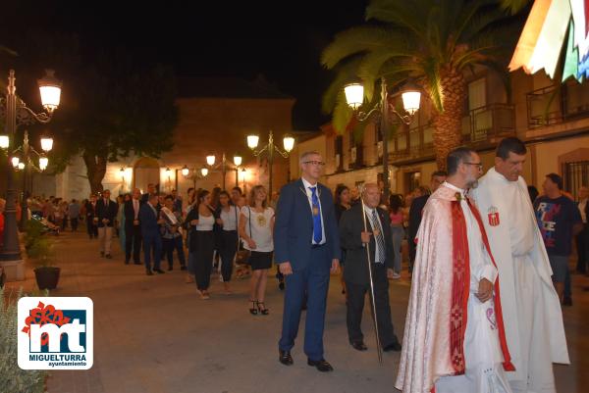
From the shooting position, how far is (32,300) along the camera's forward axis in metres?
2.95

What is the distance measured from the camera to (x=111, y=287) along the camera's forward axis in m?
10.2

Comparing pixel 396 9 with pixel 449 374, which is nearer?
pixel 449 374

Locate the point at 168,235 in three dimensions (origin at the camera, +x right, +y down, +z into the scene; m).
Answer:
(-3.08, 0.96, 12.67)

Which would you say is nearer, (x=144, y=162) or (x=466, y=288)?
(x=466, y=288)

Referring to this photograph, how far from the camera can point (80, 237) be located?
25.1 meters

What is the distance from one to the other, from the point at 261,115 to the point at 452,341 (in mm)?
46110

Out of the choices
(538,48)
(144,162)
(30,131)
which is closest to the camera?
(538,48)

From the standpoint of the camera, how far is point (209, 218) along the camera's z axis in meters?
9.41

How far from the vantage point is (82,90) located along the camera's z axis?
1321 inches

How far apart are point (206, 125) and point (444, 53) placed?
37084mm

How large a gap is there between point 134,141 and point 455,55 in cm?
2838

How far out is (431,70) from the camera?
1252 cm

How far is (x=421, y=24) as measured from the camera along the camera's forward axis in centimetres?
1285

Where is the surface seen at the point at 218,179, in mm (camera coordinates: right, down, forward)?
(-6578, -1443, 44812)

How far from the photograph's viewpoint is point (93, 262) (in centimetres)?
1468

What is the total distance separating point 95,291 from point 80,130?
27.8 meters

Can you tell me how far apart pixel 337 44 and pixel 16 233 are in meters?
8.88

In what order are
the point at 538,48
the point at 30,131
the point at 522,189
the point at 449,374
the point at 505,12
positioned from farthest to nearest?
the point at 30,131 → the point at 505,12 → the point at 522,189 → the point at 449,374 → the point at 538,48

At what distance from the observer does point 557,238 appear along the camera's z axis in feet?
24.9

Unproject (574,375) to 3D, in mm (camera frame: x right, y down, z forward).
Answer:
(2636, 1690, 4875)

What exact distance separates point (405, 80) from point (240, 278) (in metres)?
9.05

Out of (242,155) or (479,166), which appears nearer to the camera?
(479,166)
